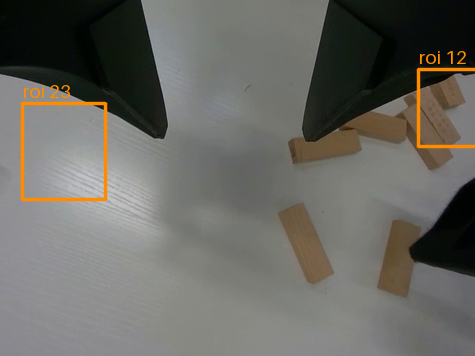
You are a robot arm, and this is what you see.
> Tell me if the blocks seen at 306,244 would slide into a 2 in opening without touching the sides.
Yep.
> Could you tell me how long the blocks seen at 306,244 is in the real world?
3.0 in.
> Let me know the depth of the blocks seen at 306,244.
11.1 in.
